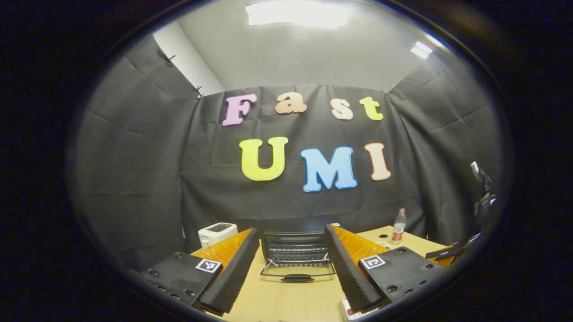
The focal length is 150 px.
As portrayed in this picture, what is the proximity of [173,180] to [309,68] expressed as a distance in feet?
8.245

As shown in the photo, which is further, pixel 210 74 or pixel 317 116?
pixel 210 74

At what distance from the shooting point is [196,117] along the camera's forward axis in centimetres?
107.5

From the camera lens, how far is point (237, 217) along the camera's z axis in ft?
2.871

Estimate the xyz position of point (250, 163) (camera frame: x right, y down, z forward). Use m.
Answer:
(-0.253, -0.006, 0.970)

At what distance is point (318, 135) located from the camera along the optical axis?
3.340 ft

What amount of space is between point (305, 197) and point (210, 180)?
68.9 centimetres

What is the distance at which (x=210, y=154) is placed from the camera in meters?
1.006

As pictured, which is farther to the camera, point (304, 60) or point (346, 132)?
point (304, 60)

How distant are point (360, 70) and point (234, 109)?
2159 millimetres

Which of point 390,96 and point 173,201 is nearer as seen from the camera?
point 173,201

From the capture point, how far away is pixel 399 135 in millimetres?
962

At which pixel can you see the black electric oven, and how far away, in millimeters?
(295,245), 656 millimeters

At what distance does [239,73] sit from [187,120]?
1725mm

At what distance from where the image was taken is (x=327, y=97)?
3.719ft

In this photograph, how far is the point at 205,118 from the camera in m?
1.116

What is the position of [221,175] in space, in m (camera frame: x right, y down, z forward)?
(-0.462, 0.092, 0.948)

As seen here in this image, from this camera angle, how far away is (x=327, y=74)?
1.923m
